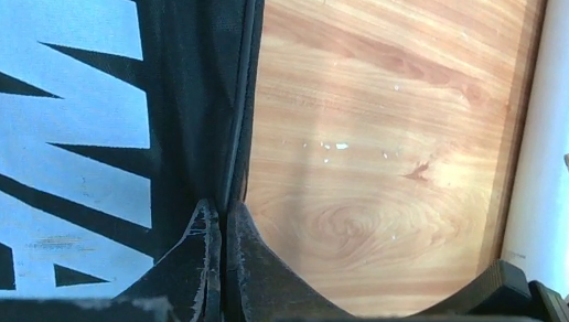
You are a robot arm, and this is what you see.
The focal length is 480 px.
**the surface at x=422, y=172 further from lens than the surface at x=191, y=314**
yes

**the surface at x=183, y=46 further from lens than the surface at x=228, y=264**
yes

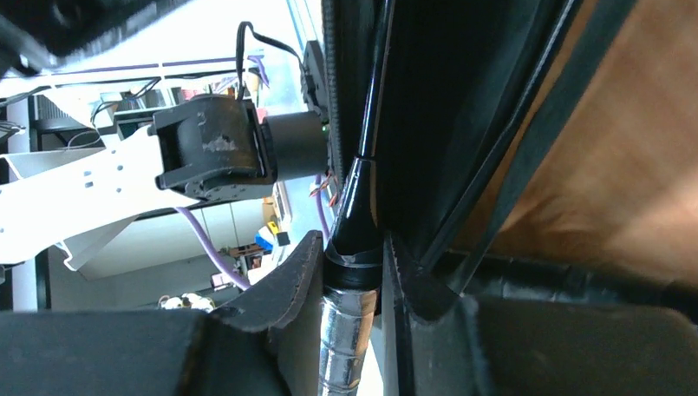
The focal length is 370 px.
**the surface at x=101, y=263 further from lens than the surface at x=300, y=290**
yes

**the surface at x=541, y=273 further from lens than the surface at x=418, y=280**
yes

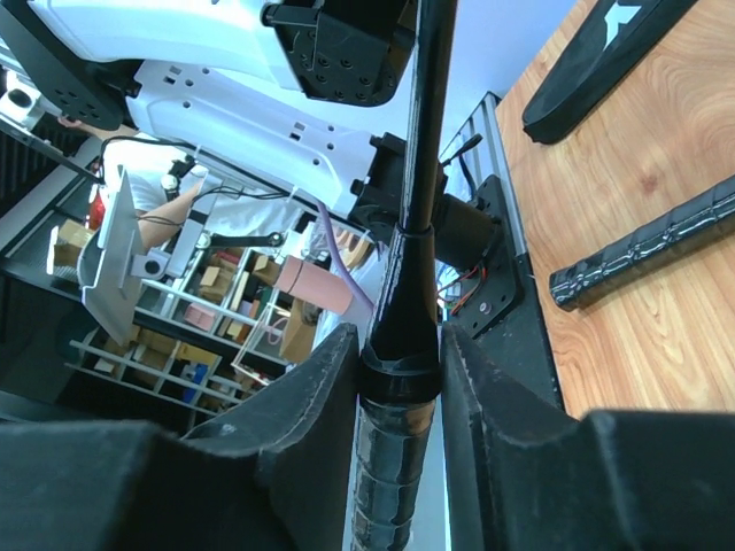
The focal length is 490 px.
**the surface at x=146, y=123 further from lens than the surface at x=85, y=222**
no

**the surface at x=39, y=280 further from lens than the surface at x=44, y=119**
yes

